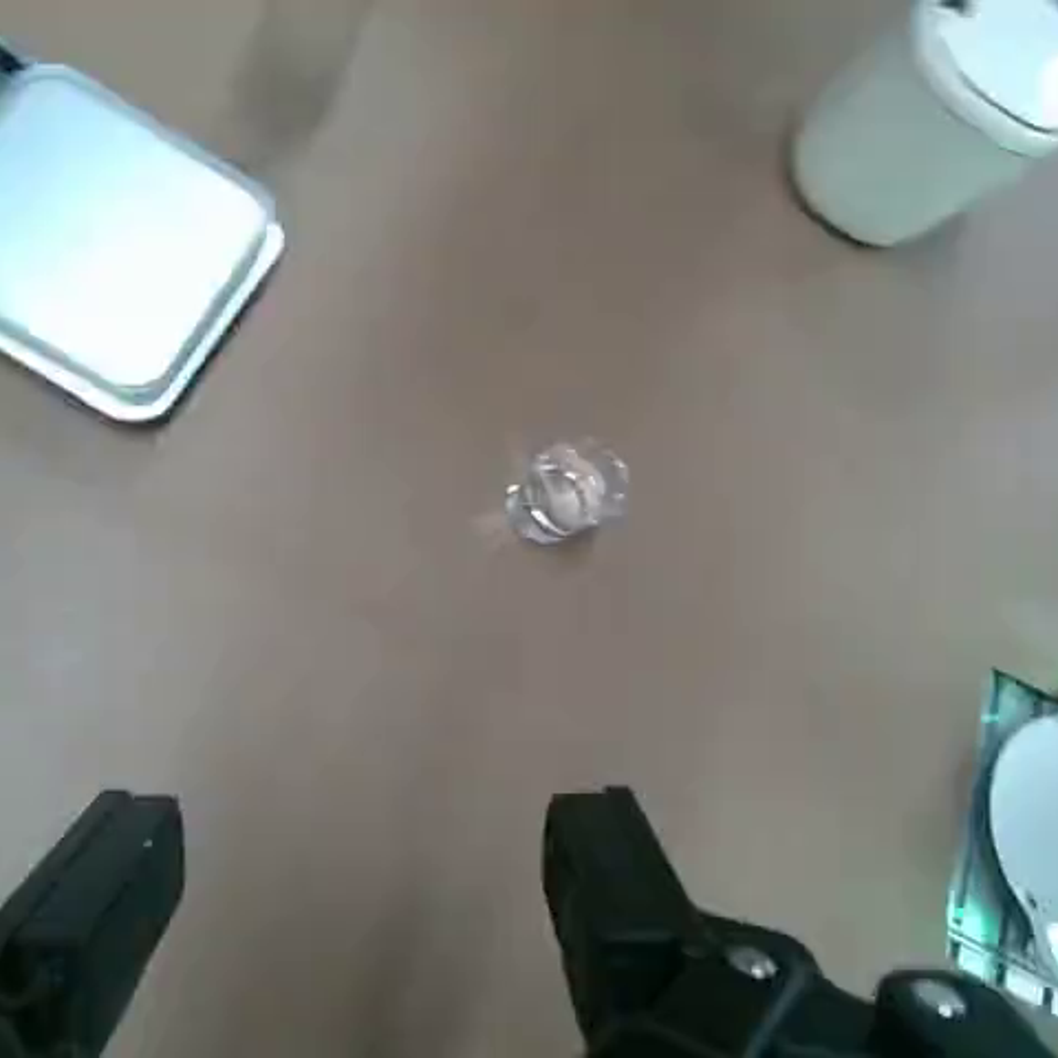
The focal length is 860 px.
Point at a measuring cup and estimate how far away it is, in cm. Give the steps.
Pixel: (565, 490)
Opposite edges: (545, 448), (584, 532)
Size in pixels = sqrt((584 - 545)**2 + (532 - 448)**2) = 93 px
True size ~ 5.7 cm
Distance = focal length * true size / size in pixels = 860 * 5.7 / 93 = 52.7 cm
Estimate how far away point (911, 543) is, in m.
0.598
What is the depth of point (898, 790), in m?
0.544
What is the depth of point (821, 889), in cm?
51.0
